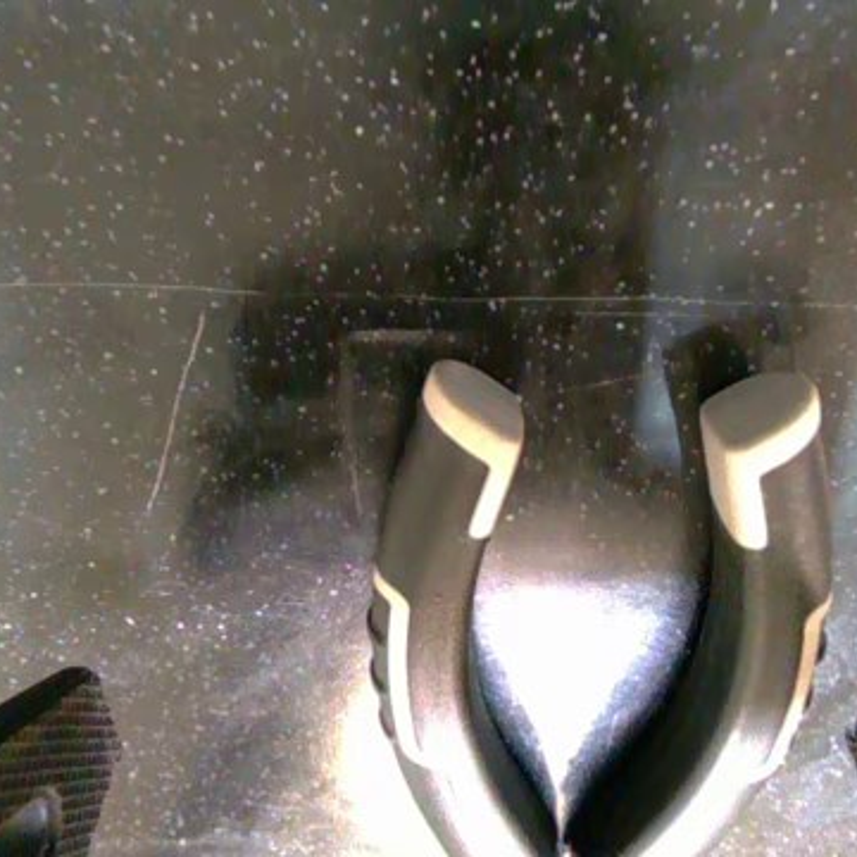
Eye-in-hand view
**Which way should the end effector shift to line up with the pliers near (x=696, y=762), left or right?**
Right

